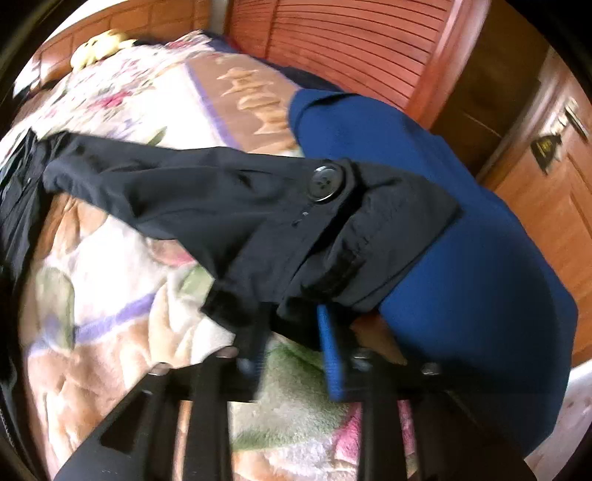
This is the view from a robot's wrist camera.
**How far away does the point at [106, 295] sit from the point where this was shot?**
around 4.5 inches

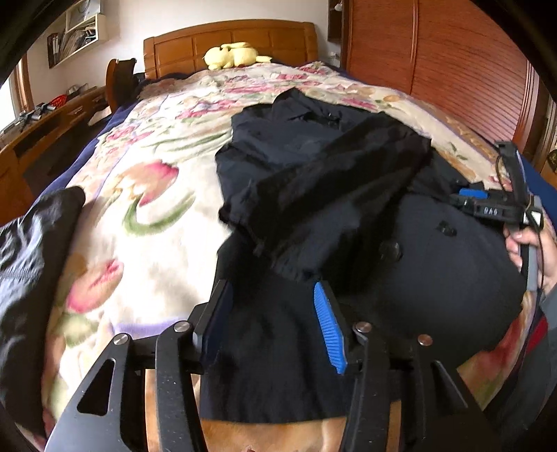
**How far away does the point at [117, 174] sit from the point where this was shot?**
around 11.5 inches

